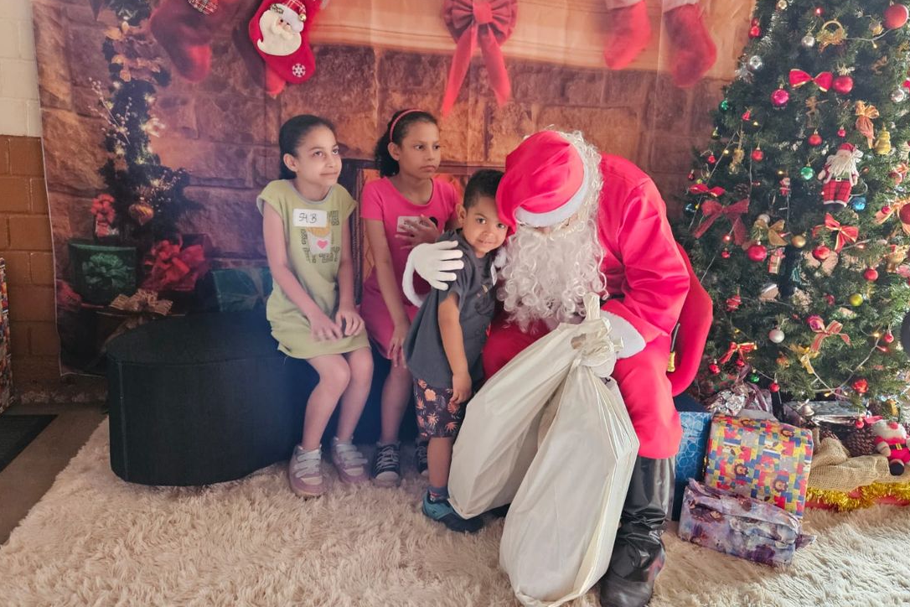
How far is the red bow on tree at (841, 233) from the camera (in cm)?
213.5
